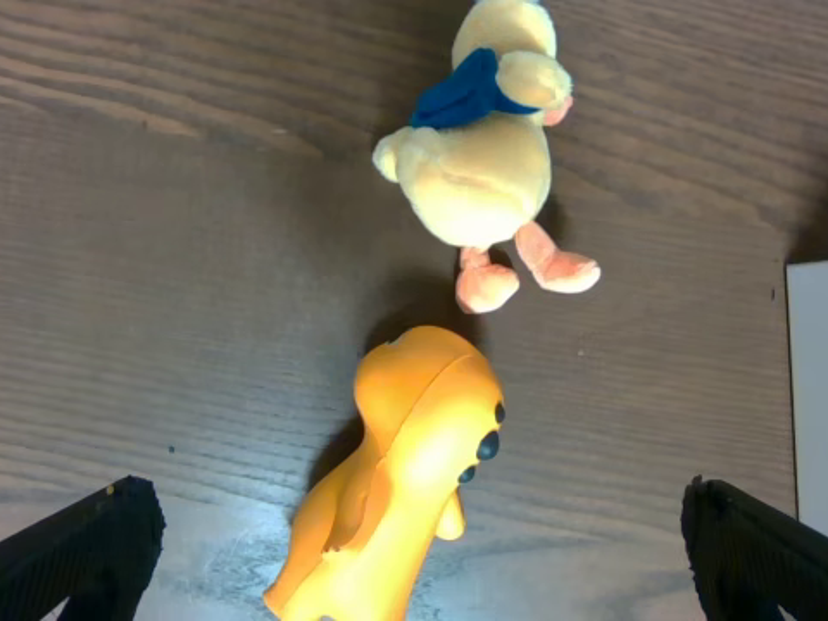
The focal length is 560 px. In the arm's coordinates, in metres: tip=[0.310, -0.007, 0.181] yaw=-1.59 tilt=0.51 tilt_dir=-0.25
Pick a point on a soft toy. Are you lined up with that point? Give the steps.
Soft toy: pixel (468, 156)
Spot straight below the gripper: (370, 403)
Offset right in the image ≈ 0.037 m
Offset up in the image ≈ 0.103 m
Image right, in the arm's axes = (cos(yaw), sin(yaw)) = (cos(-1.59), sin(-1.59)) = (-0.019, -1.000)
Image up, in the arm's axes = (-sin(yaw), cos(yaw)) = (1.000, -0.019)
Move = offset right * image right + offset up * image up = 0.037 * (-0.019, -1.000) + 0.103 * (1.000, -0.019) = (0.102, -0.039) m
Goal = tip + move = (0.310, -0.007) + (0.102, -0.039) = (0.412, -0.046) m
Length of the move = sqrt(0.102^2 + (-0.039)^2) = 0.109 m
Lined up (within 0.02 m)? 0.109 >= 0.02, so no
